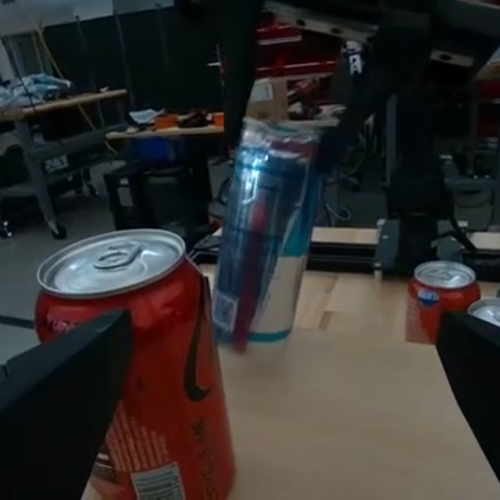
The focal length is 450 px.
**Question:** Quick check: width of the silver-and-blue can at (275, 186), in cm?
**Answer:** Maybe 5.1 cm.

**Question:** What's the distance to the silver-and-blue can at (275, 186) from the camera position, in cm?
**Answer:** It's about 23.9 cm away.

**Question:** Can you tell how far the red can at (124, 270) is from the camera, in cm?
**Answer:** About 15.9 cm from the camera.

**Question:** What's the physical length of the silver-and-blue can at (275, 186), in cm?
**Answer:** My estimate is 12.8 cm.

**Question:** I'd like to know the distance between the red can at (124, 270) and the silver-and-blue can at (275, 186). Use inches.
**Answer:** Roughly 4.2 in in a straight line.

